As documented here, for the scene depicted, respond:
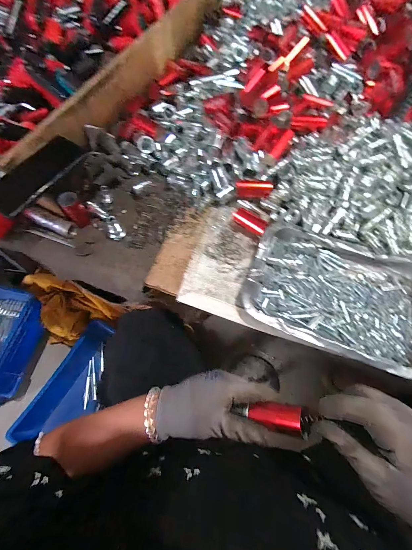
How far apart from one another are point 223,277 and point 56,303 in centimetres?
63.0

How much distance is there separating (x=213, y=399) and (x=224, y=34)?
852 mm

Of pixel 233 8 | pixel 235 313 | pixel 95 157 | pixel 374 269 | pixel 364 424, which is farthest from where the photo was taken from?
pixel 233 8

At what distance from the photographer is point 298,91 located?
0.579m

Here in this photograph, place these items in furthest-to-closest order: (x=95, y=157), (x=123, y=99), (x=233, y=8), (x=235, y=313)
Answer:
1. (x=233, y=8)
2. (x=123, y=99)
3. (x=95, y=157)
4. (x=235, y=313)

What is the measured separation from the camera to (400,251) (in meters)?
0.404

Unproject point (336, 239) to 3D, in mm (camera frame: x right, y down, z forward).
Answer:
(213, -58, 428)

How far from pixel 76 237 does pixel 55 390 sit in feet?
1.965

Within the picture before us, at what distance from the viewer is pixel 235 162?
511 millimetres

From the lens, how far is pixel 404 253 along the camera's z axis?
404 mm

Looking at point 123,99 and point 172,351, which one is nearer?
point 172,351

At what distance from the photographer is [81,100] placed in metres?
0.479

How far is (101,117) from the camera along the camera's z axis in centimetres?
53.3

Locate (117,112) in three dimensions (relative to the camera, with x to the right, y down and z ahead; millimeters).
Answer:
(-198, -358, 566)

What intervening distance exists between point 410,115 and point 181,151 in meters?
0.435

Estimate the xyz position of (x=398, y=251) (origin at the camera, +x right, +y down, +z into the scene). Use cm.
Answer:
(29.5, -3.6, 40.3)

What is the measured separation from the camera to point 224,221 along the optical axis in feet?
1.548

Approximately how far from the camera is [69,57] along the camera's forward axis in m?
0.654

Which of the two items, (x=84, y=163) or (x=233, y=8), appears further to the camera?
(x=233, y=8)

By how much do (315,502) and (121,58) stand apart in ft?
2.576

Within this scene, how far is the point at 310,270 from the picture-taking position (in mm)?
419

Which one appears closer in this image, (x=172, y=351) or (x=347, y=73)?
(x=172, y=351)

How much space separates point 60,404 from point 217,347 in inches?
21.77
